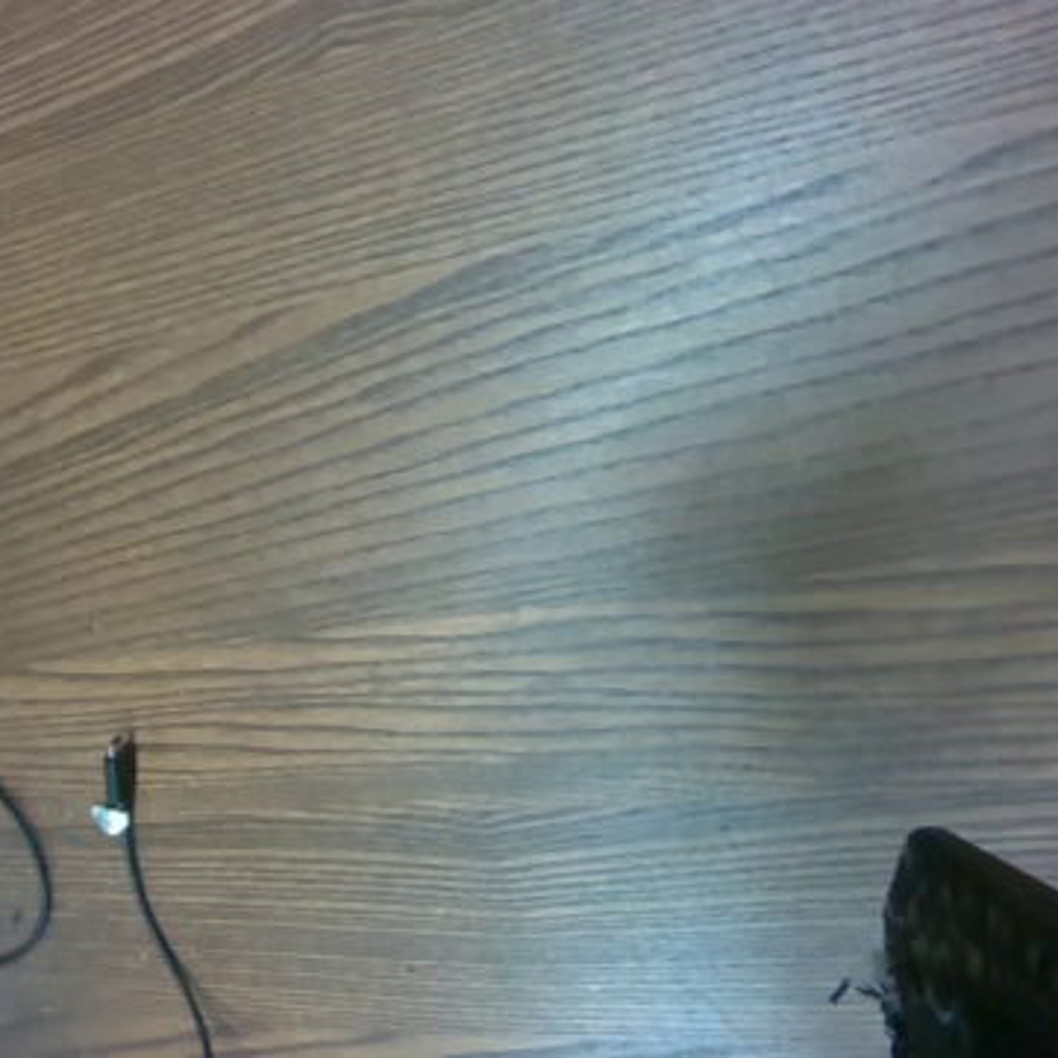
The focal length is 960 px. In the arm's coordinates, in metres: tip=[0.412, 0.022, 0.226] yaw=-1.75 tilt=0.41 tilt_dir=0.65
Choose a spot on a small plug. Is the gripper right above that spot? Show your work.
Small plug: pixel (121, 753)
Where the gripper would land: (651, 528)
Error right in the picture: about -0.211 m
Error up in the picture: about -0.106 m
Picture right, in the arm's axes = (cos(yaw), sin(yaw)) = (cos(-1.75), sin(-1.75)) = (-0.178, -0.984)
Picture up, in the arm's axes = (-sin(yaw), cos(yaw)) = (0.984, -0.178)
Move = error right * picture right + error up * picture up = -0.211 * (-0.178, -0.984) + (-0.106) * (0.984, -0.178) = (-0.067, 0.226) m
New position = tip + move = (0.412, 0.022) + (-0.067, 0.226) = (0.345, 0.248) m
Distance to move = sqrt((-0.067)^2 + 0.226^2) = 0.236 m
Lined up (within 0.02 m)? 0.236 >= 0.02, so no
